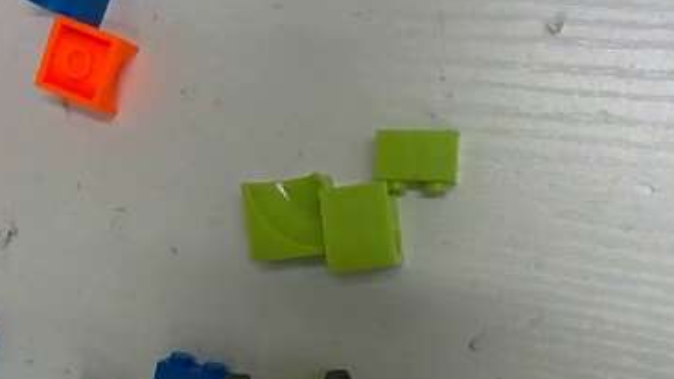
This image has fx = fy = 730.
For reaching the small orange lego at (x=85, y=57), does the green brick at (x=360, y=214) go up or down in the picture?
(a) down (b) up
(b)

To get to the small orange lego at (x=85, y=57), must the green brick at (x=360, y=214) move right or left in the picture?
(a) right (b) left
(b)

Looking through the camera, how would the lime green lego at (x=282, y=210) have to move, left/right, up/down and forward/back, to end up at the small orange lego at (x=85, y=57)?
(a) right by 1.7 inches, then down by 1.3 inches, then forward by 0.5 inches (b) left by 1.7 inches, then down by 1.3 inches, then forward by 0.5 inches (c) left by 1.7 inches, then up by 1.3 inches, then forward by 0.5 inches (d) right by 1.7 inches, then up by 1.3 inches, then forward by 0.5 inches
(c)

